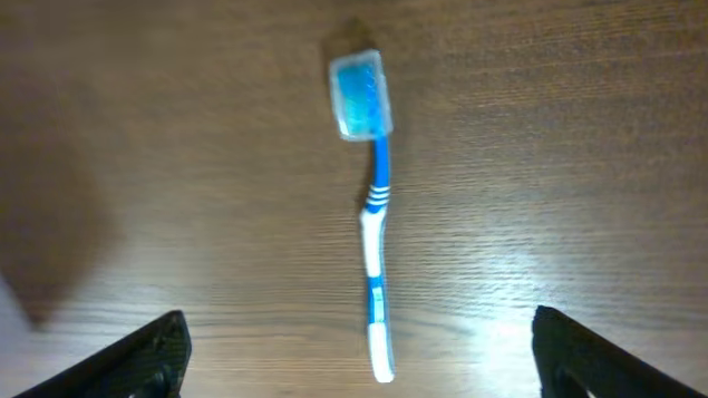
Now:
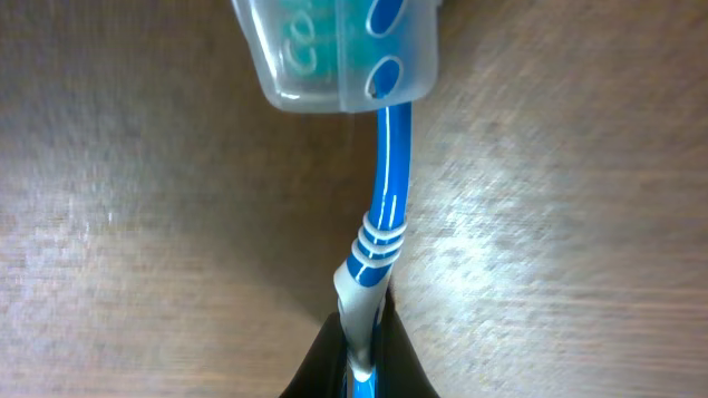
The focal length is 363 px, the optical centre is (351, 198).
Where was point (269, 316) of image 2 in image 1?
[315, 259]
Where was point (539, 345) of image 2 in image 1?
[449, 269]
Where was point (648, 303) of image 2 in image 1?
[491, 237]
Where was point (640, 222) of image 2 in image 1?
[465, 193]
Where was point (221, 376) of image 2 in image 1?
[290, 305]
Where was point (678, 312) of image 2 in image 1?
[508, 242]
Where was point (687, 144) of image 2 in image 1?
[466, 159]
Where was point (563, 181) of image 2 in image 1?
[426, 178]
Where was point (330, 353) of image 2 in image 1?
on the gripper
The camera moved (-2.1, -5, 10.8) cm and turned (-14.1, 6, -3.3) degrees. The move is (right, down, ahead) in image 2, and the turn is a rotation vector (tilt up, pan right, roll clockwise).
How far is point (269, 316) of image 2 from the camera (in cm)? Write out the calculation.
Match in image 1: (315, 259)
Lens distortion: small
Without the rotation = (315, 259) rotated by (14.1, -6, 3.3) degrees = (276, 166)
Shift in y = 166 - 316 = -150 px
Pixels from centre = 166 - 198 = -32 px
Depth = (focal length · move down - pixels from centre · move ahead) / shift = (363 · (-5) - (-32) · 10.8) / (-150) = (-1815 - (-345.6)) / (-150) = -1469.4 / (-150) = 9.8 cm
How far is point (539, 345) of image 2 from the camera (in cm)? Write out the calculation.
Match in image 1: (449, 269)
Lens distortion: small
Without the rotation = (449, 269) rotated by (14.1, -6, 3.3) degrees = (406, 182)
Shift in y = 182 - 345 = -163 px
Pixels from centre = 182 - 198 = -16 px
Depth = (focal length · move down - pixels from centre · move ahead) / shift = (363 · (-5) - (-16) · 10.8) / (-163) = (-1815 - (-172.8)) / (-163) = -1642.2 / (-163) = 10.1 cm
